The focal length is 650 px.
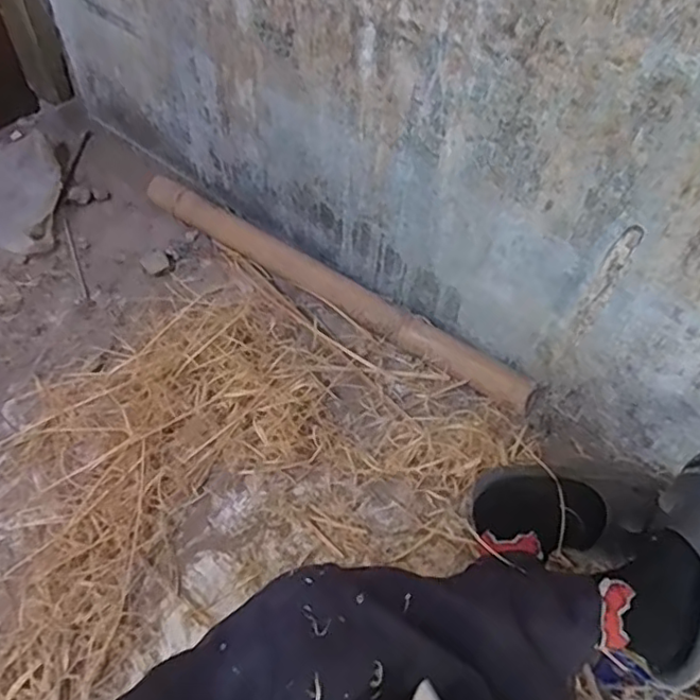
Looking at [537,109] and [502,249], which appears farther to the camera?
[502,249]

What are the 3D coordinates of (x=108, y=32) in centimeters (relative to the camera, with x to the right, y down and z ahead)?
(-50.6, -66.6, 135.5)

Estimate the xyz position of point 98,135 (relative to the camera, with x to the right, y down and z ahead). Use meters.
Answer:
(-0.607, -0.518, 1.558)

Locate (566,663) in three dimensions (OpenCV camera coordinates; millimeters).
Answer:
(233, 336, 694)

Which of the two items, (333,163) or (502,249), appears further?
(333,163)

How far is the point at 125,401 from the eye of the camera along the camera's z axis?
1.036 metres

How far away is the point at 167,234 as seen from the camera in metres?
1.348

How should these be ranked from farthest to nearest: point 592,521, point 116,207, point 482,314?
1. point 116,207
2. point 482,314
3. point 592,521

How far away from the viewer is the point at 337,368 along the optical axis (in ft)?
3.668

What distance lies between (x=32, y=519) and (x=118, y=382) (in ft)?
0.777

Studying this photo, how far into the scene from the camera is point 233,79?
1140 mm

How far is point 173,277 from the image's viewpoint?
4.170ft

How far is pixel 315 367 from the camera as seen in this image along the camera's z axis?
1.113m

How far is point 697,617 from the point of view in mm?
774

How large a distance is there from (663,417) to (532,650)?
46.0 centimetres

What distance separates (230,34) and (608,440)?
917 mm

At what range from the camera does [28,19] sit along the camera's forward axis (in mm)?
1439

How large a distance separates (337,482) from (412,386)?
0.745 ft

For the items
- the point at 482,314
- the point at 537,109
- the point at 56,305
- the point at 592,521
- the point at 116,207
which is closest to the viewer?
the point at 537,109

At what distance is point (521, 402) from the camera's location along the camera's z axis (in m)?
1.078

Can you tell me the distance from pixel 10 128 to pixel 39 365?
784 mm

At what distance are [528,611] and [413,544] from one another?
30.3 centimetres

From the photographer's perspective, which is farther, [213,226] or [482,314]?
[213,226]
